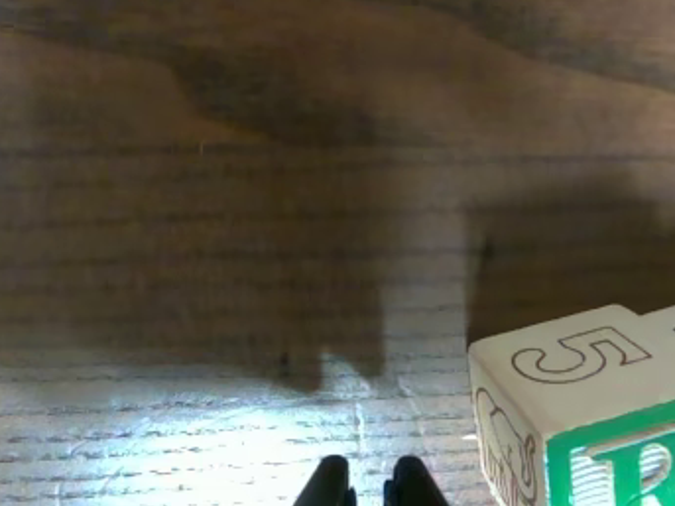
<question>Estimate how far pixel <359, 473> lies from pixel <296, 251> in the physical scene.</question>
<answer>4.4 cm</answer>
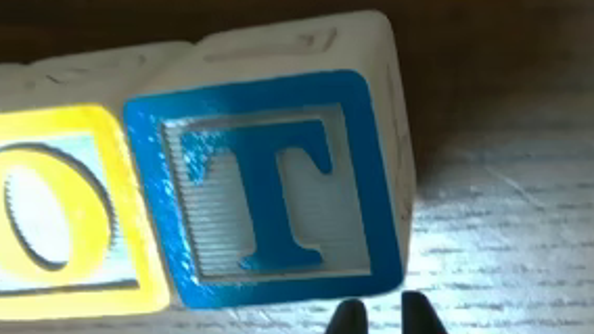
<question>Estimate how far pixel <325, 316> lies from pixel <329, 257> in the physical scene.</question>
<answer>4.4 cm</answer>
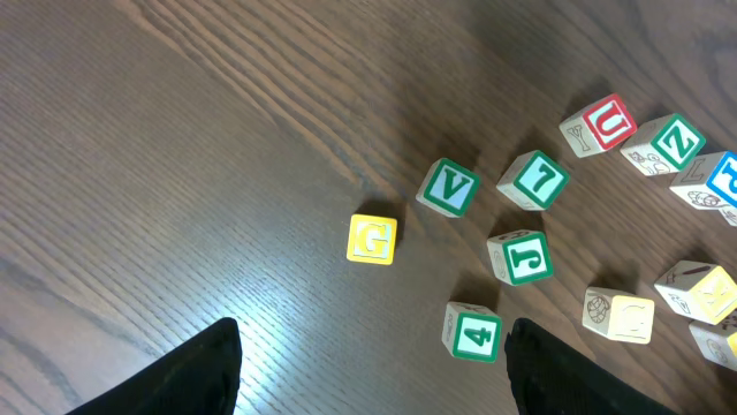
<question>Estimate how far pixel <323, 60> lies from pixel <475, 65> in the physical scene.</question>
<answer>11.4 cm</answer>
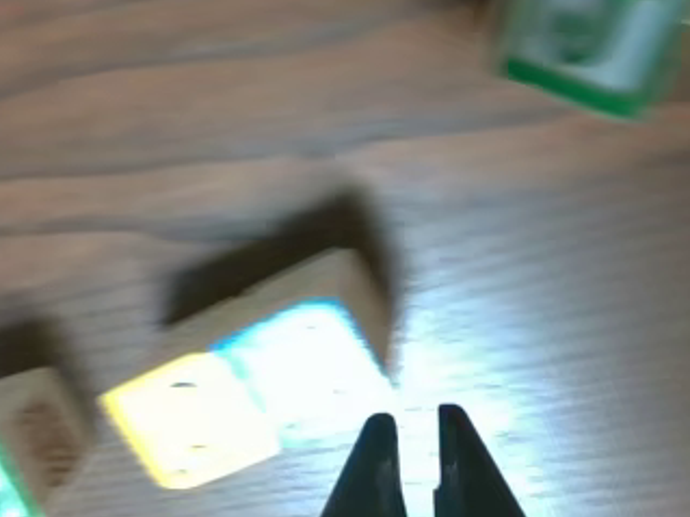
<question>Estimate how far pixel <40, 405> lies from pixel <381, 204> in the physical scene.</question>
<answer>10.6 cm</answer>
